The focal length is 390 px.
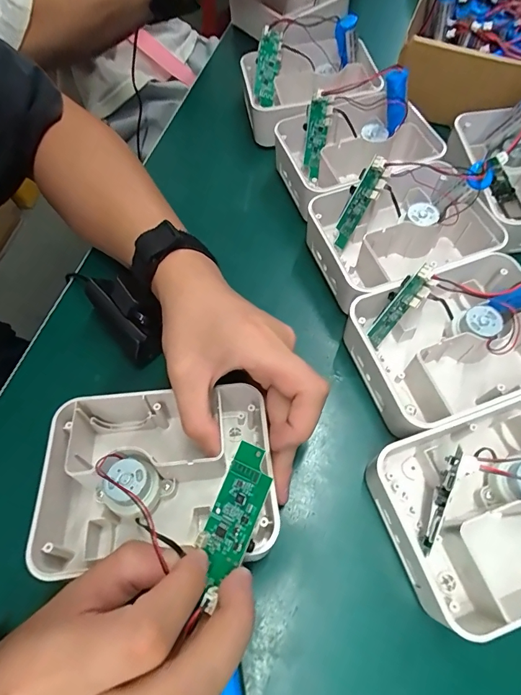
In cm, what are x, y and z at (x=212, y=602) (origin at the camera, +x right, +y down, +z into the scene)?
(-2.0, 10.6, 16.1)

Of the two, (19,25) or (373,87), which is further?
(19,25)

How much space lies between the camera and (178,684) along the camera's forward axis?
129 mm

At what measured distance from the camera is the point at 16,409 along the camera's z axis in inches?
12.39

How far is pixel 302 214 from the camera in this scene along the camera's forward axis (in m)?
0.35

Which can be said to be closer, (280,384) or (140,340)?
(280,384)

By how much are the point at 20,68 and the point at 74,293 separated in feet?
0.57

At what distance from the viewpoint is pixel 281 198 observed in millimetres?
372

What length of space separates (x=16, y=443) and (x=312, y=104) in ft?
1.24

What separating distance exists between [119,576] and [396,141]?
14.89 inches

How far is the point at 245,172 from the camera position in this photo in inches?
16.13

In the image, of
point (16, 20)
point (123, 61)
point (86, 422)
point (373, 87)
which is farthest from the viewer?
point (123, 61)

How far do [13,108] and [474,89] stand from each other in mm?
402

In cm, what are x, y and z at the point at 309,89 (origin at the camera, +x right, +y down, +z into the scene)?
(5.1, -27.1, 40.7)

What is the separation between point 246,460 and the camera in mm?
186

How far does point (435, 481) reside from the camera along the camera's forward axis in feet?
0.81

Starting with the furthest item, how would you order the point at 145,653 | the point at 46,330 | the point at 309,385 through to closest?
the point at 46,330
the point at 309,385
the point at 145,653

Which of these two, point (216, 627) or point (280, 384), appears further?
point (280, 384)

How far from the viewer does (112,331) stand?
0.998ft

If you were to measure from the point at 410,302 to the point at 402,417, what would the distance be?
8.4cm

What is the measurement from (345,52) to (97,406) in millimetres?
395

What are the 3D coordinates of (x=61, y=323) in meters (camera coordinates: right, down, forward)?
(-0.168, -0.020, 0.327)

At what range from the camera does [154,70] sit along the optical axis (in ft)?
2.07
